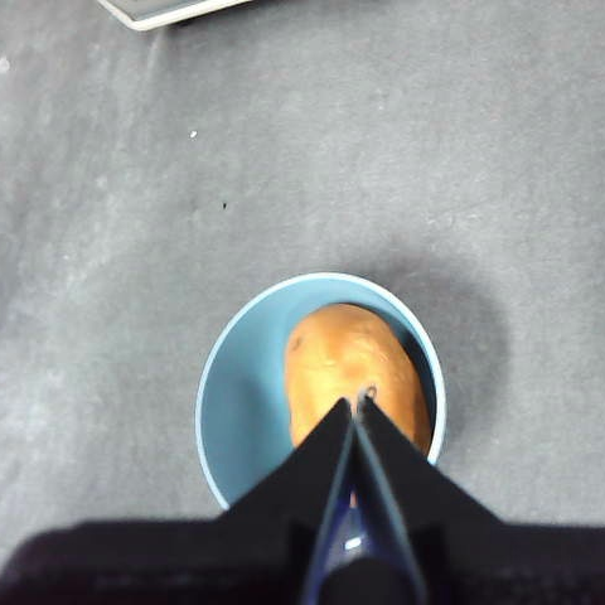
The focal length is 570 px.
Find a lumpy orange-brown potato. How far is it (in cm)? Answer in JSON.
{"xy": [352, 371], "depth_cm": 24.3}
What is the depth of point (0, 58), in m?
0.492
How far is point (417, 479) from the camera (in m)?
0.092
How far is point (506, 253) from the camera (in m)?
0.291
